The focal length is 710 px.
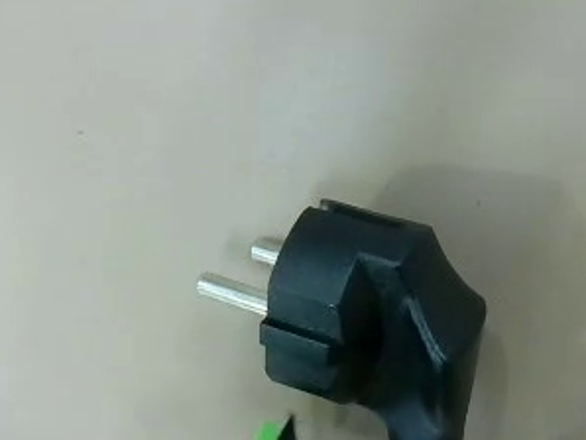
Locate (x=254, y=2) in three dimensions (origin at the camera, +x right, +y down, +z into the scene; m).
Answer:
(-0.009, -0.044, 0.140)

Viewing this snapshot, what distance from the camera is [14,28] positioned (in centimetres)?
15.0

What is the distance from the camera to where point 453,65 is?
0.136 m

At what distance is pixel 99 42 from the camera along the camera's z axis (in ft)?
0.484

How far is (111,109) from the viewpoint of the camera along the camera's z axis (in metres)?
0.151

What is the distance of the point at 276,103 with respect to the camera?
0.473 ft

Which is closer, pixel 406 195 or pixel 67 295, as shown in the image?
pixel 406 195

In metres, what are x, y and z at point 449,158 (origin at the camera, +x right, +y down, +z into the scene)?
(0.031, -0.013, 0.140)

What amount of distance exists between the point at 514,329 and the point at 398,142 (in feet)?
0.157

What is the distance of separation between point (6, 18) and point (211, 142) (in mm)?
57

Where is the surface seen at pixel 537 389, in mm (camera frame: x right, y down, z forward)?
(54, 38, 149)

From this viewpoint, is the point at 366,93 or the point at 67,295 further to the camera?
the point at 67,295

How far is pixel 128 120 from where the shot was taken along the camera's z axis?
0.495 ft

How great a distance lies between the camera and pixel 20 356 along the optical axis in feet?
0.564

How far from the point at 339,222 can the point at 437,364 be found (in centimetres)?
3.0

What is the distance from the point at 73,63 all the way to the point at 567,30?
4.10 inches

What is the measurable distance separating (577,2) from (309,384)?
0.294 ft

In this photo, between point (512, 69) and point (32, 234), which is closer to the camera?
point (512, 69)

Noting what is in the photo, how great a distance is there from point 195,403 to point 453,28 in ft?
0.338

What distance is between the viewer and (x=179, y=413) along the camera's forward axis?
16.7 centimetres

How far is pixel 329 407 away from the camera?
0.160m
